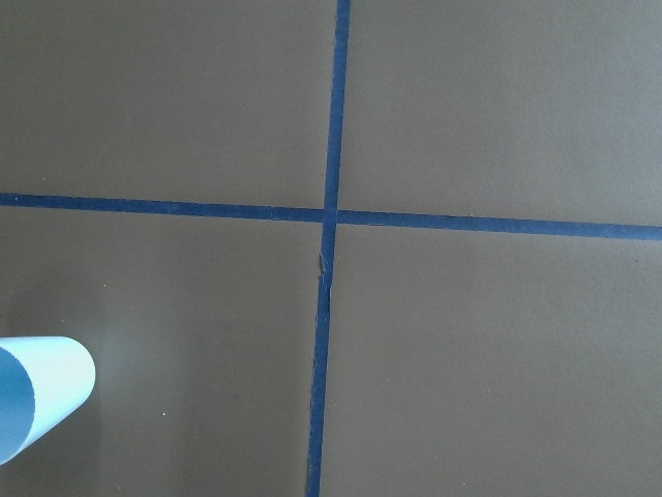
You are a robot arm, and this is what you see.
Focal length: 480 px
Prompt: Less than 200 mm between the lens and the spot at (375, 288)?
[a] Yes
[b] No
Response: b

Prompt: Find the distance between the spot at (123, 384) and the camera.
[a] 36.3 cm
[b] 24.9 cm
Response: a

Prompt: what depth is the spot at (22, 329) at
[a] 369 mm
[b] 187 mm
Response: a

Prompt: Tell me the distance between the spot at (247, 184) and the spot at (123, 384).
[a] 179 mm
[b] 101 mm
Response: a

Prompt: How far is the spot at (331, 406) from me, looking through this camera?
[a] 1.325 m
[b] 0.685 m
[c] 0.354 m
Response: c

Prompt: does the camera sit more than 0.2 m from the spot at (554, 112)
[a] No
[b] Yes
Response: b

